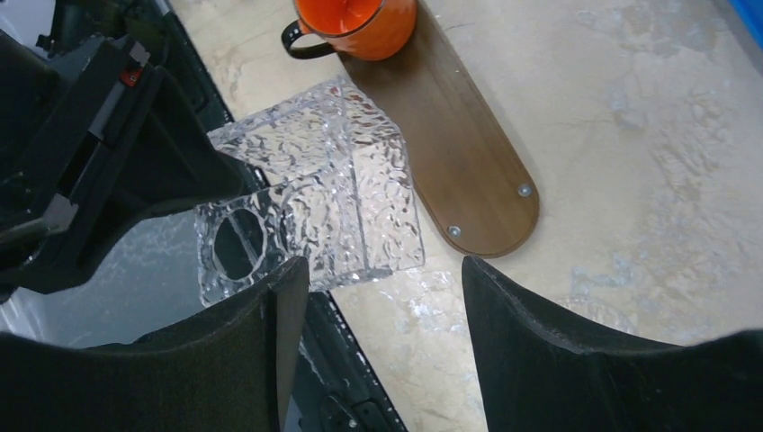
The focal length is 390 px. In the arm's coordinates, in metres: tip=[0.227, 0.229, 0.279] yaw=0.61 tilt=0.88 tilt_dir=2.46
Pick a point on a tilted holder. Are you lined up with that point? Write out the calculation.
Tilted holder: pixel (315, 198)
Where the gripper would land if it went straight down: (468, 223)
Error right in the image ≈ -0.043 m
Error up in the image ≈ 0.024 m
Image right, in the arm's axes = (cos(yaw), sin(yaw)) = (cos(0.61), sin(0.61)) = (0.820, 0.573)
Image up, in the arm's axes = (-sin(yaw), cos(yaw)) = (-0.573, 0.820)
Move = error right × image right + error up × image up = -0.043 × (0.820, 0.573) + 0.024 × (-0.573, 0.820) = (-0.049, -0.005) m
Goal = tip + move = (0.227, 0.229) + (-0.049, -0.005) = (0.178, 0.224) m
Length of the move = √((-0.049)² + (-0.005)²) = 0.049 m
Lined up (within 0.02 m)? 0.049 ≥ 0.02, so no
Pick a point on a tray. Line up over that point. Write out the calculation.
Tray: pixel (468, 171)
Where the gripper would land if it went straight down: (468, 223)
Error right in the image ≈ 0.000 m
Error up in the image ≈ 0.049 m
Image right, in the arm's axes = (cos(yaw), sin(yaw)) = (cos(0.61), sin(0.61)) = (0.820, 0.573)
Image up, in the arm's axes = (-sin(yaw), cos(yaw)) = (-0.573, 0.820)
Move = error right × image right + error up × image up = 0.000 × (0.820, 0.573) + 0.049 × (-0.573, 0.820) = (-0.028, 0.040) m
Goal = tip + move = (0.227, 0.229) + (-0.028, 0.040) = (0.199, 0.269) m
Length of the move = √((-0.028)² + 0.040²) = 0.049 m
Lined up already (within 0.02 m)? 0.049 ≥ 0.02, so no
